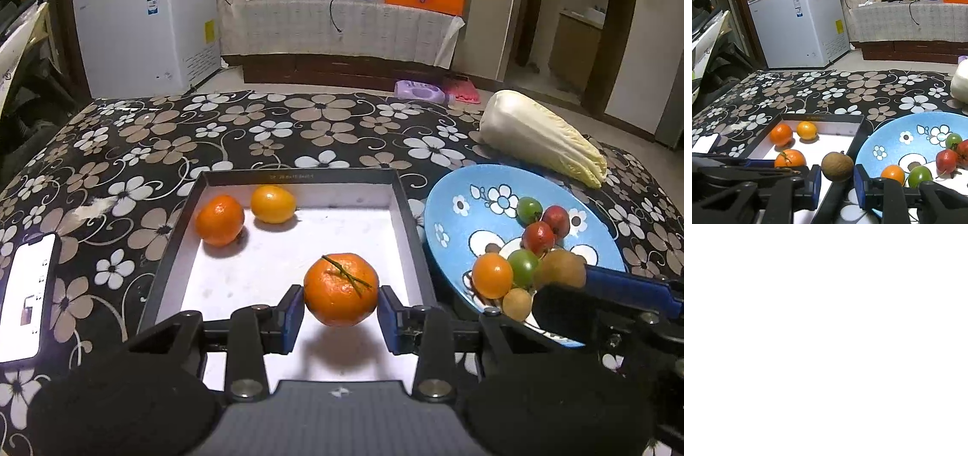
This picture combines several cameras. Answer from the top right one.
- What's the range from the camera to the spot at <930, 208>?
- 6.7 centimetres.
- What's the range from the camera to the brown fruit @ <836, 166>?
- 14.1 centimetres.
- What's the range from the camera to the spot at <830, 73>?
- 64.4 centimetres.
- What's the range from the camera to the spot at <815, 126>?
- 38.6 centimetres.
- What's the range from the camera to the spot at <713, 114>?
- 61.3 centimetres.
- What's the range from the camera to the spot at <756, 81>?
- 76.7 centimetres.
